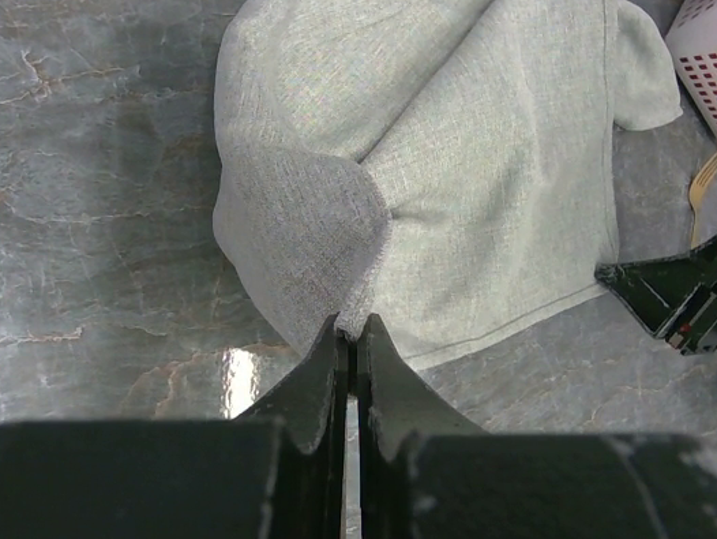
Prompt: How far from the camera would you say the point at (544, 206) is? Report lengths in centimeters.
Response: 40.1

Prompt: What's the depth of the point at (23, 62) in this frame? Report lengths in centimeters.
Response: 24.2

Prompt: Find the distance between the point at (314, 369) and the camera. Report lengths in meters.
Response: 0.102

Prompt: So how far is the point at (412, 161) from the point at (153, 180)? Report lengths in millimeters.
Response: 151

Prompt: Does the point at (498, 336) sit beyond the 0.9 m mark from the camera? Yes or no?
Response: no

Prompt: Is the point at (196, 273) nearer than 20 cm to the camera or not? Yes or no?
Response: no

